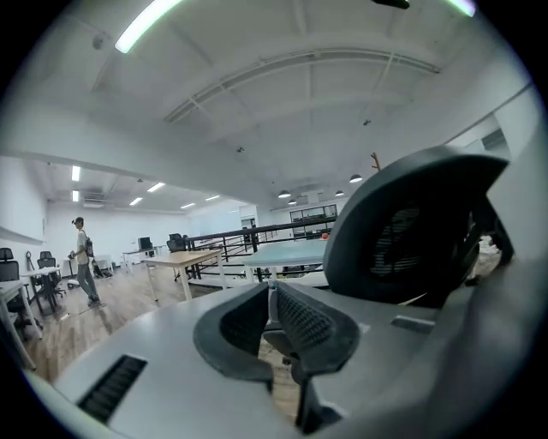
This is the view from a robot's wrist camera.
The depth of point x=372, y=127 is 3.19m.
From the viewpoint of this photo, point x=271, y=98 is 2.24m away.
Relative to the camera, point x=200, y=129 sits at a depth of 2.69m.
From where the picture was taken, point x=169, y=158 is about 2.14m away.
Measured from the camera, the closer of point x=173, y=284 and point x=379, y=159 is point x=173, y=284.
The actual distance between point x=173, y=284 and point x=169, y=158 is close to 2.96m.
